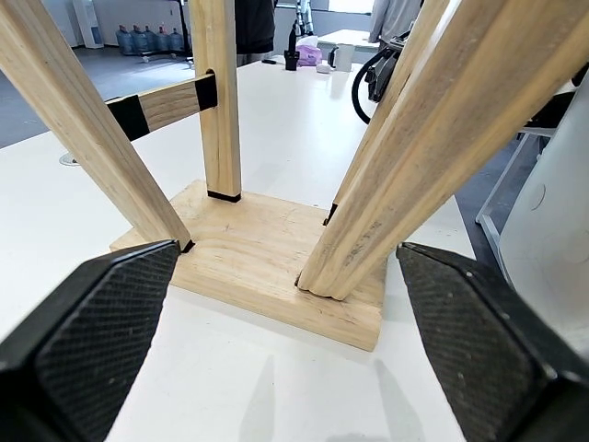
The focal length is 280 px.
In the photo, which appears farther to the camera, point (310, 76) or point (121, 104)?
point (310, 76)

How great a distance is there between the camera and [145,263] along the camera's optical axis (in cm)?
7.9

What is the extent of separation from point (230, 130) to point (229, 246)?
0.343 feet

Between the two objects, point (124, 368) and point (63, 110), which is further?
point (63, 110)

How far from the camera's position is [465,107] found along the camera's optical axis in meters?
0.091

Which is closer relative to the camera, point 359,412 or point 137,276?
point 137,276

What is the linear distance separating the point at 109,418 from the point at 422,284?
87mm

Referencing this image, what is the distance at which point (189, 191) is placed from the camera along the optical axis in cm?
31.1

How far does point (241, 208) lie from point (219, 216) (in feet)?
0.086

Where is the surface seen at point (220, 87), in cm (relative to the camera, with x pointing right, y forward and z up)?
(-6.0, 22.8, 12.0)

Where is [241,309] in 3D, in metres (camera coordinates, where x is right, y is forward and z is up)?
(-0.044, 0.229, -0.061)

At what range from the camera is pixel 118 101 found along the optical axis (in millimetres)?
167

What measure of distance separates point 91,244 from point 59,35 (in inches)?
8.60

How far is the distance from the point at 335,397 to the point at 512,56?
193 millimetres

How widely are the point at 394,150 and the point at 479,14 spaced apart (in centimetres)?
4.5

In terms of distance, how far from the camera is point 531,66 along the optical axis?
78 millimetres

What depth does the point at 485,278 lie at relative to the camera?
6.3cm

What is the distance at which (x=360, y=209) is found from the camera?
136mm

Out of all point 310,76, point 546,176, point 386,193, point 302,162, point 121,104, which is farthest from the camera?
point 310,76

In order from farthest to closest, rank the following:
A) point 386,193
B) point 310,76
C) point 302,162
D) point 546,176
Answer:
point 310,76 > point 302,162 > point 546,176 > point 386,193

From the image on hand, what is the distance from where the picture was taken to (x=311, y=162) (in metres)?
0.472

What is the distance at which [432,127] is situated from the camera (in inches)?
3.88

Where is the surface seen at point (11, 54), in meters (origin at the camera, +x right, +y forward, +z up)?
(-0.108, 0.102, 0.069)
